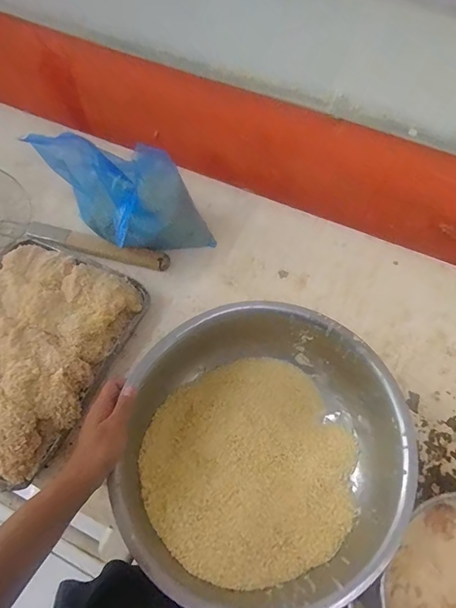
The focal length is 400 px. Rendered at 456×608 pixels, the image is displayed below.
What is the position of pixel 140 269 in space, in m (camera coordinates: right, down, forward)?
(-0.167, -0.065, 0.765)

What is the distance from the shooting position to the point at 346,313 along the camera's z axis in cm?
72.7

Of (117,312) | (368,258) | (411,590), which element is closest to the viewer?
(411,590)

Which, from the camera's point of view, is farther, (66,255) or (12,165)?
(12,165)

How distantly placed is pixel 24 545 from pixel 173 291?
0.453 meters

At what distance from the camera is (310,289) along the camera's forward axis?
74.9cm

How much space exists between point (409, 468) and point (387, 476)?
0.143ft

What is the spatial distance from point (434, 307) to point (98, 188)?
63.7cm

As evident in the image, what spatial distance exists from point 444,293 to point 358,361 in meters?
0.312

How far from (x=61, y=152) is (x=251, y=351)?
17.32 inches

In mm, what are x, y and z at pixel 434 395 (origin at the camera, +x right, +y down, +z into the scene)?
(346, 154, 649)

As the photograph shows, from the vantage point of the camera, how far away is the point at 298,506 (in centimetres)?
54.9

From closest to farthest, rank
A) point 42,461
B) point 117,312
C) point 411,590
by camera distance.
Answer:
point 411,590 < point 42,461 < point 117,312

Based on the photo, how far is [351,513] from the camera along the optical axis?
535 millimetres

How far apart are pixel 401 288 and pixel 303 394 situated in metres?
0.297

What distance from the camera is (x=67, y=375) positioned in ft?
1.993

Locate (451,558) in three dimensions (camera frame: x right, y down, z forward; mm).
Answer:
(283, 322, 482)

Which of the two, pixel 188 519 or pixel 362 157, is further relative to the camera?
pixel 362 157

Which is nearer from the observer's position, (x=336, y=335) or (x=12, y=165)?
(x=336, y=335)

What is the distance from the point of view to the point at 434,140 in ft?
2.310

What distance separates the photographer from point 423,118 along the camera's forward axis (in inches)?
27.10

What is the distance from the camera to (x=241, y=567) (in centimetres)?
48.9

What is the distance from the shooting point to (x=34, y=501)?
424 mm
